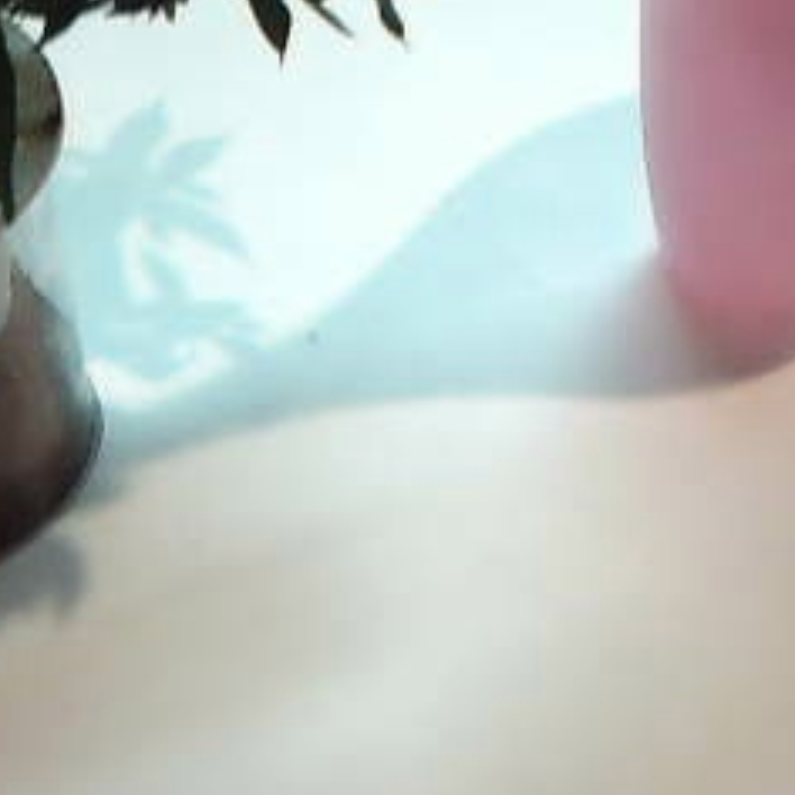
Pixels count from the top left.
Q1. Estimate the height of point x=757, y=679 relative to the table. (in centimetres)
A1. Point x=757, y=679 is 0.0 centimetres above the table.

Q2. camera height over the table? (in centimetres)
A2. The lens's height over the table is 42.0 centimetres.

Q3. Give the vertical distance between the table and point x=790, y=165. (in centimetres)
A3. Point x=790, y=165 is 10.4 centimetres above the table.

